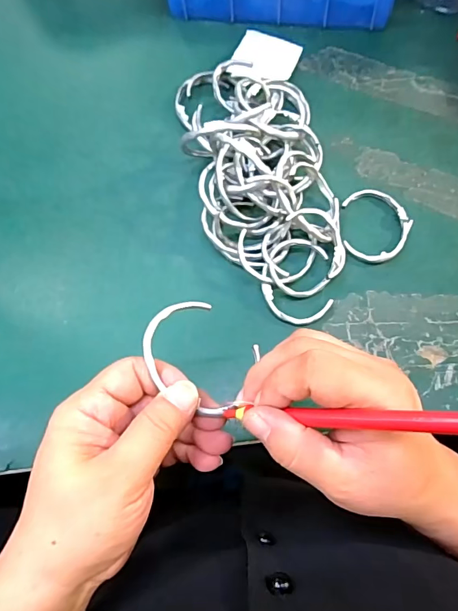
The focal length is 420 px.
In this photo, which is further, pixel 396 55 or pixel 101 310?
pixel 396 55

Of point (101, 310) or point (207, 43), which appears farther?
point (207, 43)

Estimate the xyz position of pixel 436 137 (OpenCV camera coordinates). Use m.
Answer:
(0.193, -0.155, 0.380)

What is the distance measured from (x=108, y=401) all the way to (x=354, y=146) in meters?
0.310

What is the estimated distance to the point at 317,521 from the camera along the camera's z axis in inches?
9.85

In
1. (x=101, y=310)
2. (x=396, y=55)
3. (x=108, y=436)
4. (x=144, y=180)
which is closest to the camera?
(x=108, y=436)

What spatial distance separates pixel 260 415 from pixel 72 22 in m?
0.464

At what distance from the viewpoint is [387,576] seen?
18.8 centimetres

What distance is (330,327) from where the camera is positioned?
0.321 m

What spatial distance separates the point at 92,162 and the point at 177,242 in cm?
10.9

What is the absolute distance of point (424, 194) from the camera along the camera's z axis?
0.359 metres

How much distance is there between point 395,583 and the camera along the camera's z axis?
0.597ft

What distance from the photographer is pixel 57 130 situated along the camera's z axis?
15.94 inches

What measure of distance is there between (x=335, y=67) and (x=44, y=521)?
0.443 metres

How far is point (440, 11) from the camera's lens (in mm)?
439

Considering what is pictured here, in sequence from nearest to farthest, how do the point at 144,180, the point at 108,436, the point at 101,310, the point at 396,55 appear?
1. the point at 108,436
2. the point at 101,310
3. the point at 144,180
4. the point at 396,55

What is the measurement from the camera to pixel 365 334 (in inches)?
12.53

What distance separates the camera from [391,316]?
1.055 ft

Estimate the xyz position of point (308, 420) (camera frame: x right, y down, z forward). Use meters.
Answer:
(0.038, 0.054, 0.192)

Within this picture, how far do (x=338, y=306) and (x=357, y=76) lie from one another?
0.243 metres

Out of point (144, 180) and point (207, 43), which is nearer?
point (144, 180)

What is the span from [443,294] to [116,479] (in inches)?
10.76

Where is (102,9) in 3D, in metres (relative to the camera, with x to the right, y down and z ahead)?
(-0.127, -0.304, 0.468)
